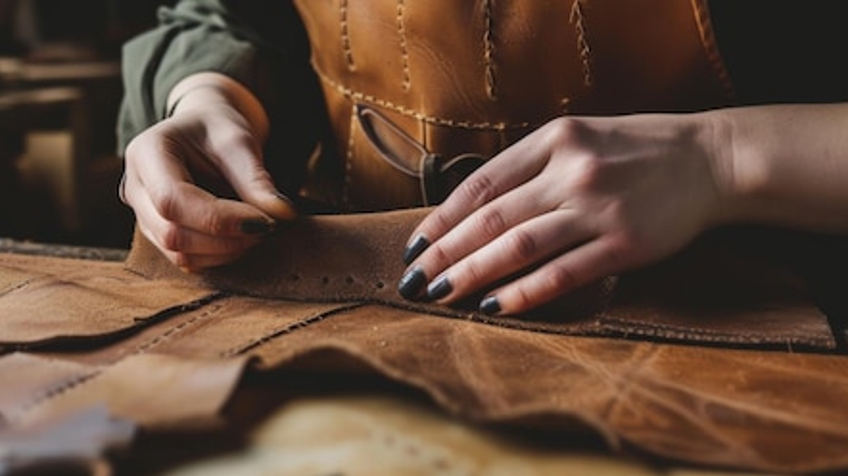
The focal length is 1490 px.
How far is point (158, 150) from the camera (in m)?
0.837
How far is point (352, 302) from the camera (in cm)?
79.3
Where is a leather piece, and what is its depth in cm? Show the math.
Location: (593, 308)
Opposite edges: (133, 250), (824, 319)
Apparent size = sqrt((824 - 133)**2 + (319 - 250)**2) = 694 px
Real size ~ 36.0 cm
Depth = focal length * real size / apparent size = 1490 * 36.0 / 694 = 77.3 cm
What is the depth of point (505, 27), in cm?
85.5
